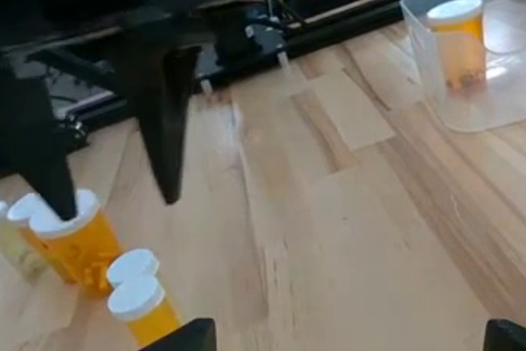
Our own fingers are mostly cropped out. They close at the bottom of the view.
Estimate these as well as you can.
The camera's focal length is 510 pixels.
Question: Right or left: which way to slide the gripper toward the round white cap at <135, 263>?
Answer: left

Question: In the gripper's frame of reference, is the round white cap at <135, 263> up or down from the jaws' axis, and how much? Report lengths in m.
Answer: down 0.042

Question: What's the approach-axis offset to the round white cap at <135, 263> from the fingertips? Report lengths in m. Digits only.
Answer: 0.145

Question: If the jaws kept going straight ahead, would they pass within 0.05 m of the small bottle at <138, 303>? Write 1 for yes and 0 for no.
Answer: 0

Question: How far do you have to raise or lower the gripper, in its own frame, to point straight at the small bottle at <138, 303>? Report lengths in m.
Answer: down 0.051

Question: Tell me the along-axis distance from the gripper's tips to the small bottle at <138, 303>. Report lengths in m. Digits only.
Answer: 0.118

